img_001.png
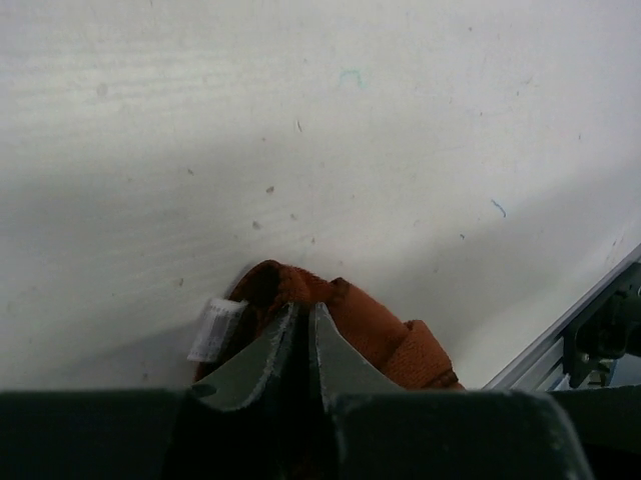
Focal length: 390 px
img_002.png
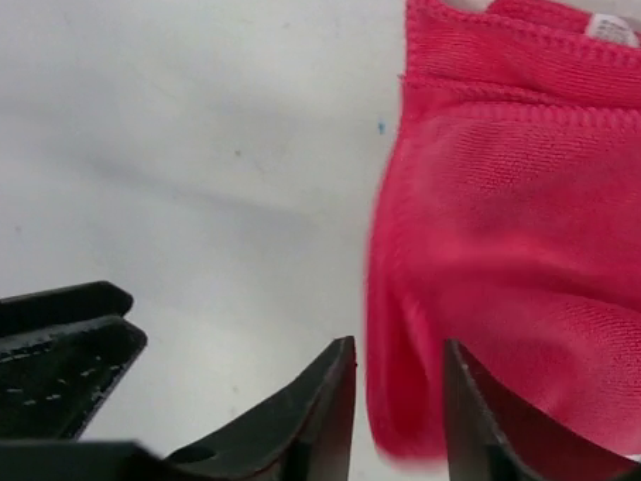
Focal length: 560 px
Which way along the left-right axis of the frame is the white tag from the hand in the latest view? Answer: Right
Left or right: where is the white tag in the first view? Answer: Left
